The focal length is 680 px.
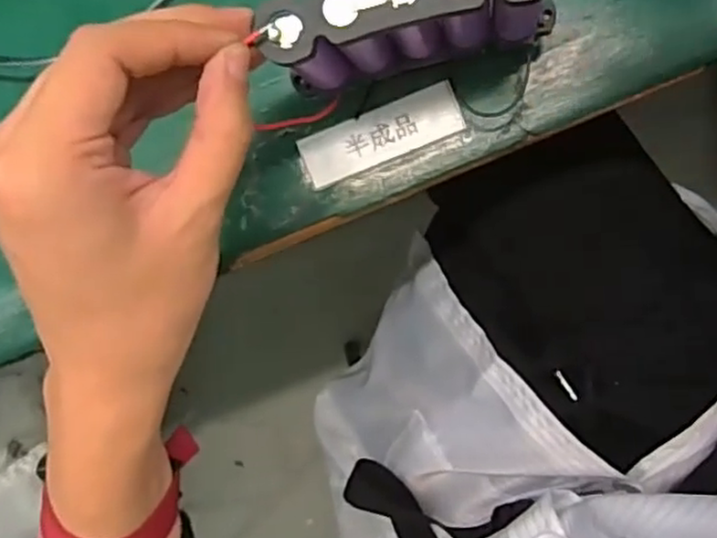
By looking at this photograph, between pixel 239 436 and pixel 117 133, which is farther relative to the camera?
pixel 239 436

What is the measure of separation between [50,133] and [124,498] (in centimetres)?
14.5

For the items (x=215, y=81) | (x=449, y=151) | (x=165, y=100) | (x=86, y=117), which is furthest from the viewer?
(x=449, y=151)

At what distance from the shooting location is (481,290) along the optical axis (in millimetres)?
481

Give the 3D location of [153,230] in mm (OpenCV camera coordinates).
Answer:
(-66, -12, 228)

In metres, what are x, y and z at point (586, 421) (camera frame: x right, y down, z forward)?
(0.143, 0.096, 0.409)

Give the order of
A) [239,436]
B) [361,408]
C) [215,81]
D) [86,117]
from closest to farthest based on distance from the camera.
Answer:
[86,117], [215,81], [361,408], [239,436]

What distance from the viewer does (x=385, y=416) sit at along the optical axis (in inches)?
21.17

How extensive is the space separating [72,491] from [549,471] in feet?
0.94

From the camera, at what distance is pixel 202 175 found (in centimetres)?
23.5

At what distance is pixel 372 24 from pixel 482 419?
30.0 centimetres

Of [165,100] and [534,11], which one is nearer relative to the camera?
[165,100]

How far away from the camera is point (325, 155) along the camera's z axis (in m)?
0.34

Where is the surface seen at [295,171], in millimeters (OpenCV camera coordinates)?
(-31, -49, 344)

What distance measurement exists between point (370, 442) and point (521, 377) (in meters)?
0.18

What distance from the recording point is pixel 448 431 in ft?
1.56

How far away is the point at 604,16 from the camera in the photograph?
1.044ft

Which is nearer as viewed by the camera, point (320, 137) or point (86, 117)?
point (86, 117)

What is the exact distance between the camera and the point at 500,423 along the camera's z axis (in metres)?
0.45

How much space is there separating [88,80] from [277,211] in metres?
0.14

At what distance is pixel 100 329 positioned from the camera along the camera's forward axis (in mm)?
234

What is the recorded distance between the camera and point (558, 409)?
1.376 ft

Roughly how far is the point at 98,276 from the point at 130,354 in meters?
0.03
